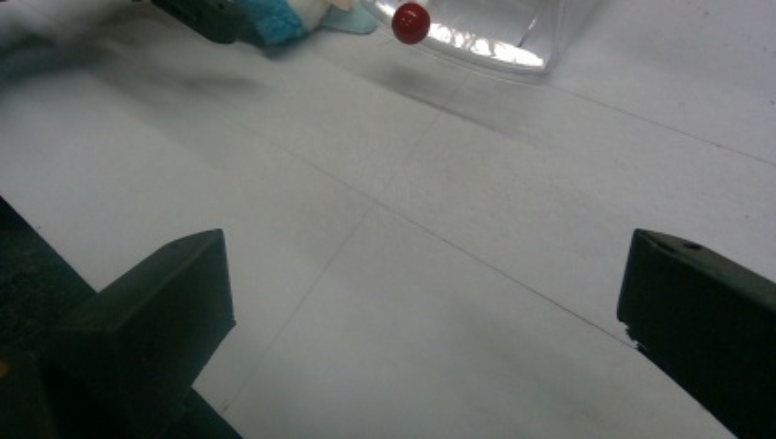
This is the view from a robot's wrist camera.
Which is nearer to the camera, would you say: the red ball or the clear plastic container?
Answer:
The red ball
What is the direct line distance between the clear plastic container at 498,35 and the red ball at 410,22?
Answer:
~2 inches
